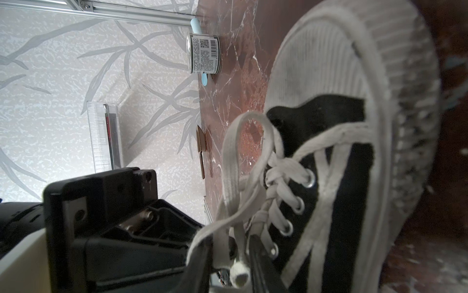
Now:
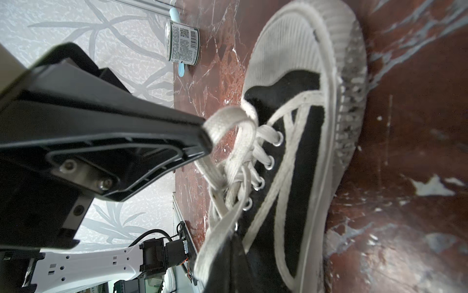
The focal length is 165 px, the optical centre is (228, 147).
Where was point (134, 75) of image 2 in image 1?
[163, 88]
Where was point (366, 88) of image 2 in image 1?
[440, 109]
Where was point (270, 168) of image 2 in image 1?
[299, 212]
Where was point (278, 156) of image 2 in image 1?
[309, 200]
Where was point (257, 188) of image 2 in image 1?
[283, 233]
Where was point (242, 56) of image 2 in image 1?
[263, 64]
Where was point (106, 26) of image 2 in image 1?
[137, 46]
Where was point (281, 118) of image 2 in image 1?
[312, 154]
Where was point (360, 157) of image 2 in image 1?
[432, 202]
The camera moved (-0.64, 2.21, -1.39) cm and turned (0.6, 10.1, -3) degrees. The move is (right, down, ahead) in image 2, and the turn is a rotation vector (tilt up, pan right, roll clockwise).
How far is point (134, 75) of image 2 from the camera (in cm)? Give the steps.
Match in image 1: (163, 88)
Lens distortion: small
Without the rotation = (163, 88) rotated by (-0.6, -10.1, 3) degrees = (130, 80)
Disparity in y = 80 - 75 = 5 px, too small to triangulate
Depth ≈ 66.0 cm
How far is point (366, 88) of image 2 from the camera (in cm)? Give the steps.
Match in image 1: (440, 109)
Lens distortion: small
Without the rotation = (440, 109) rotated by (-0.6, -10.1, 3) degrees = (378, 126)
Disparity in y = 126 - 88 = 38 px
Pixels from centre = 126 - 147 = -21 px
Depth = (focal length * move down - pixels from centre * move ahead) / disparity = (165 * 2.21 - (-21) * (-1.39)) / 38 = (364.65 - 29.19) / 38 = 335.46 / 38 = 8.8 cm
